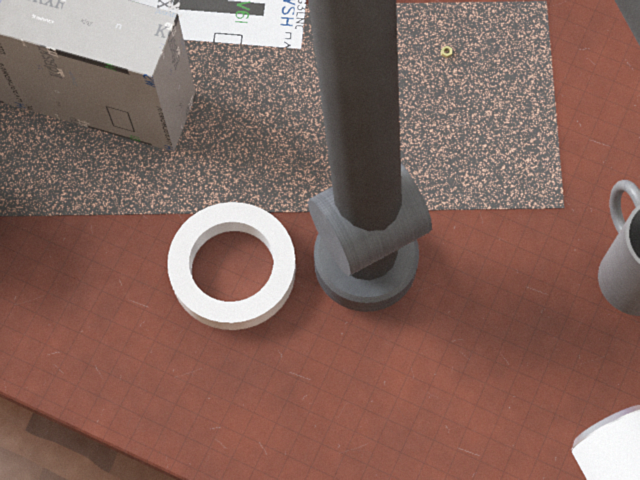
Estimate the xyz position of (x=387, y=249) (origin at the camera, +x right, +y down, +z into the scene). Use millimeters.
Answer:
(54, 8, 1008)

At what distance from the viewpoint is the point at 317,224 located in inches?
40.83

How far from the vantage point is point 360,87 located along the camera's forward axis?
80.8cm

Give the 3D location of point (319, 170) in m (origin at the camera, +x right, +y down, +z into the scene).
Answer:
(0.000, -0.065, 1.169)

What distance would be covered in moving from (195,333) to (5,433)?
0.80 m

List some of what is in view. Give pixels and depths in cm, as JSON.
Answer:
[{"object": "mug", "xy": [621, 255], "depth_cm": 104.6}]

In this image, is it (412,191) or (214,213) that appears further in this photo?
(214,213)

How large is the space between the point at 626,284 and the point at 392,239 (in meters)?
0.22

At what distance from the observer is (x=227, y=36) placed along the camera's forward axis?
3.995ft

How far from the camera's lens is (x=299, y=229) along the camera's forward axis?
115.0 centimetres

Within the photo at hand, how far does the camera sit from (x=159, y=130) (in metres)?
1.14

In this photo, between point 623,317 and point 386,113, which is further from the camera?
point 623,317

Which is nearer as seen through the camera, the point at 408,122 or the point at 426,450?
the point at 426,450

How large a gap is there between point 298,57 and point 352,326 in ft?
0.90

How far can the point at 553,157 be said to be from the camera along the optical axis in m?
1.17

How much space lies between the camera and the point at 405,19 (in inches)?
48.15

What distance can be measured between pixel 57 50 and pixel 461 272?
1.329 feet

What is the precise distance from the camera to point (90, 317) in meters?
1.12
